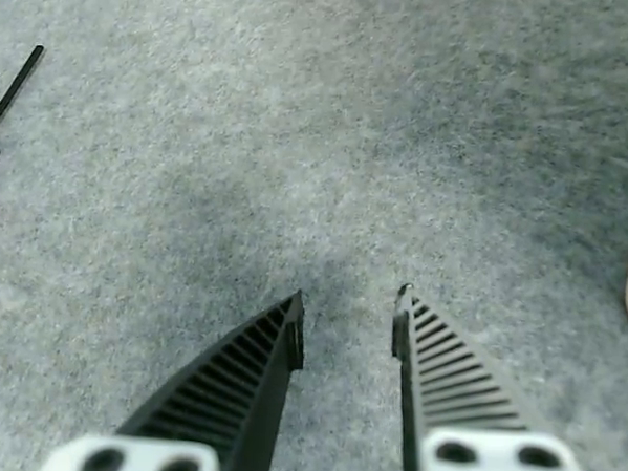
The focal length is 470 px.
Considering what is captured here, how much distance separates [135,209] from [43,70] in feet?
0.517

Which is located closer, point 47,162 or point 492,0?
point 492,0

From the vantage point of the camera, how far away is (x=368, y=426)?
0.168 metres

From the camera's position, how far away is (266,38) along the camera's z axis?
0.854 feet

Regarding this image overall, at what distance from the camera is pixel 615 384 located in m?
0.147

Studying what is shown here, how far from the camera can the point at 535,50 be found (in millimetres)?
199

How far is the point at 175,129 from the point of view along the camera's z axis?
10.21 inches

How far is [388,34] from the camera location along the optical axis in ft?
0.757

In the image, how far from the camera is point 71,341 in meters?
0.231

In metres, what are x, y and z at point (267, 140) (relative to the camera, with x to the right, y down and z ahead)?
(-0.023, -0.047, 0.234)

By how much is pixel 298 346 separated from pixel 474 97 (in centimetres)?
13.6

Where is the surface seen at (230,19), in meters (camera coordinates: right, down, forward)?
(-0.049, -0.126, 0.277)

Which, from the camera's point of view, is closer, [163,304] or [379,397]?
[379,397]

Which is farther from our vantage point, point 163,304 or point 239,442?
point 163,304

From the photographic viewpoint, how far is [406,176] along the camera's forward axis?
199mm

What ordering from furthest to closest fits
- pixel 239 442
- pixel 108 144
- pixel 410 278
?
pixel 108 144 → pixel 410 278 → pixel 239 442

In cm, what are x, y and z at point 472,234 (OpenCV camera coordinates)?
(6.0, 0.0, 18.0)

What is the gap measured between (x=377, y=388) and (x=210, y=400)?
0.308ft

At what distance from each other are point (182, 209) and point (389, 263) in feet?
0.361

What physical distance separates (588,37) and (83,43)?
0.303 meters

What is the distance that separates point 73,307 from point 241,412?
0.181 meters

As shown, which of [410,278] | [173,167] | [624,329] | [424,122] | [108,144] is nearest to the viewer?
[624,329]

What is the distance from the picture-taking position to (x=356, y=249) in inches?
7.68
